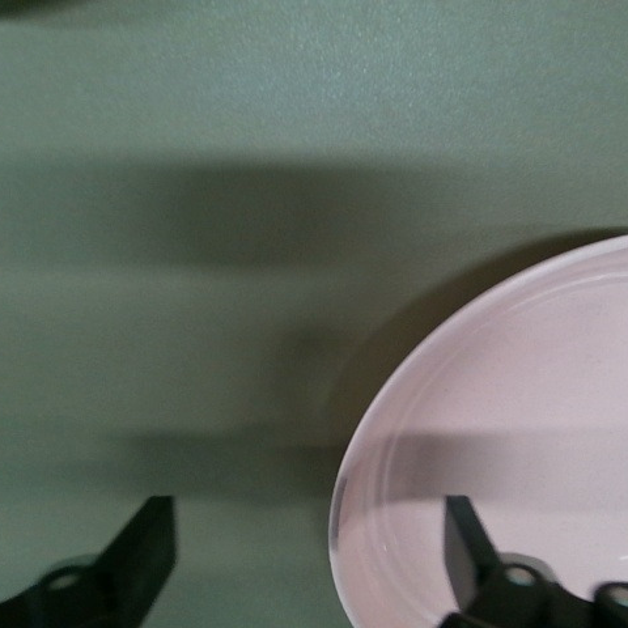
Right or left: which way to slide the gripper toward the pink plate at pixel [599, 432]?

right

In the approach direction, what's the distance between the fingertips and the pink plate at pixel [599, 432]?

1.3 cm

